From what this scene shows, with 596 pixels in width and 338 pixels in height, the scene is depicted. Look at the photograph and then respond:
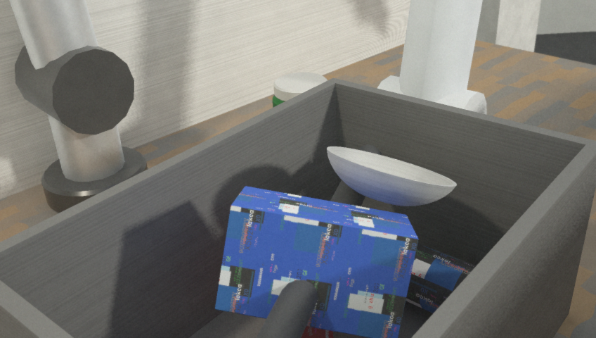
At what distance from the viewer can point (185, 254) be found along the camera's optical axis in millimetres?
511

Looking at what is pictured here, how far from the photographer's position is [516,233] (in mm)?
374

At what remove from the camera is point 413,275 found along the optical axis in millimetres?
539

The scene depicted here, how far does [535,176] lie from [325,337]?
0.216m

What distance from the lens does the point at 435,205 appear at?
589 mm

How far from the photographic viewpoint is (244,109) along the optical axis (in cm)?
99.6

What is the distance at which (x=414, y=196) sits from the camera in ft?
1.493

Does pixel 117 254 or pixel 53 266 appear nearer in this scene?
pixel 53 266

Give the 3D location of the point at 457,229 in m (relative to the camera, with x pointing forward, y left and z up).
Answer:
(0.583, -0.150, -0.057)

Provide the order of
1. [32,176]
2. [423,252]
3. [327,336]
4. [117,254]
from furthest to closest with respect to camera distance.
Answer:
[32,176], [423,252], [327,336], [117,254]

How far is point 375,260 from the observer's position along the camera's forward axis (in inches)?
16.07

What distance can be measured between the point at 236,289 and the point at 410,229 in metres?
0.125

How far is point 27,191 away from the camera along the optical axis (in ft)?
2.605

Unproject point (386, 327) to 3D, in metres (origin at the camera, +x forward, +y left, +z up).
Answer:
(0.415, -0.060, -0.107)

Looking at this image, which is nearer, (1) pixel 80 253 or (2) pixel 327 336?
(1) pixel 80 253

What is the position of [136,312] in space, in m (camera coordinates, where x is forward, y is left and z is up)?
(0.486, 0.127, -0.113)

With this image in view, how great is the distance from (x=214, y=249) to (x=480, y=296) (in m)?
0.266

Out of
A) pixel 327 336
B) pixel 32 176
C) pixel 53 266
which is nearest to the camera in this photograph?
pixel 53 266

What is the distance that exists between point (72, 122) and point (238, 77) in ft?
1.174

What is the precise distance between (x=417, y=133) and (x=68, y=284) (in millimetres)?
324

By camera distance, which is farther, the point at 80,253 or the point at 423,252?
the point at 423,252

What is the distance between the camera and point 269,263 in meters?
0.412

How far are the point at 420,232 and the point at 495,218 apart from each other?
0.085 meters
